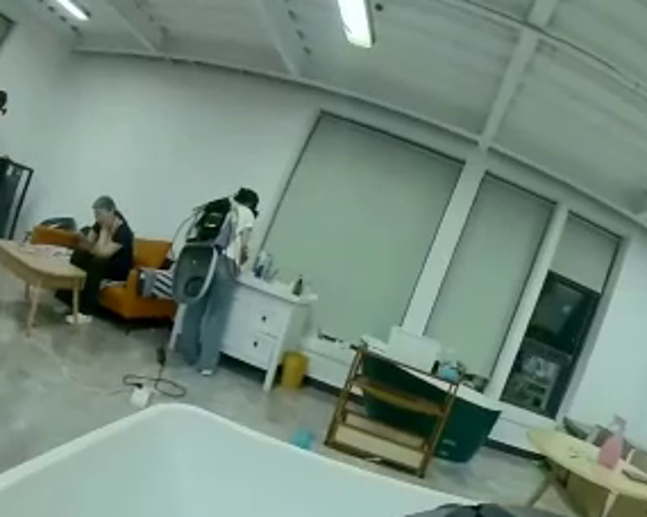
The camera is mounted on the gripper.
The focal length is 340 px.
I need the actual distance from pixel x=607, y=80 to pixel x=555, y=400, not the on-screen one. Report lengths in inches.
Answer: 113.3
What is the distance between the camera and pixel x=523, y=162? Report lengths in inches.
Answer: 119.0
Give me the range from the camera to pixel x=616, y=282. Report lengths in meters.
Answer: 2.514
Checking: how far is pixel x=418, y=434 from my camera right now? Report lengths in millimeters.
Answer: 2140
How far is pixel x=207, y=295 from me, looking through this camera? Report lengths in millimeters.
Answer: 2752
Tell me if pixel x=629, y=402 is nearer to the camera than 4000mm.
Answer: yep
